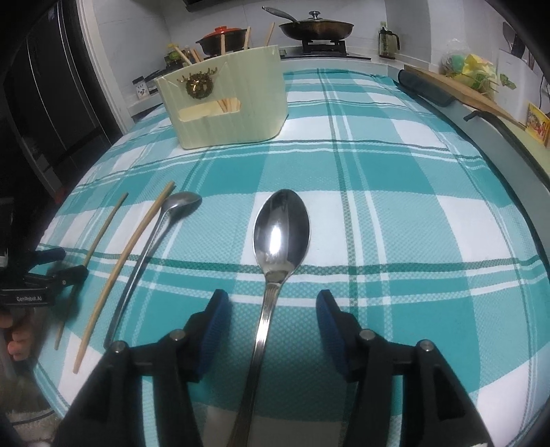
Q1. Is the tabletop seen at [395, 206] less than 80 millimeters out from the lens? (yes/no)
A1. no

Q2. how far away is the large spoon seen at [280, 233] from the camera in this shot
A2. 14.0 centimeters, roughly.

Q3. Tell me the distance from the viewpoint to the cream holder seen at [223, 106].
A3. Approximately 22.0 centimeters.

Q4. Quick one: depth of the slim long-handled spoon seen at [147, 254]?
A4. Approximately 16.8 centimeters.

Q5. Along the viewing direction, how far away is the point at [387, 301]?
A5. Roughly 11.4 centimeters from the viewpoint.

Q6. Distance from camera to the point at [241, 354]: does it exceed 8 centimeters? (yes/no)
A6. yes

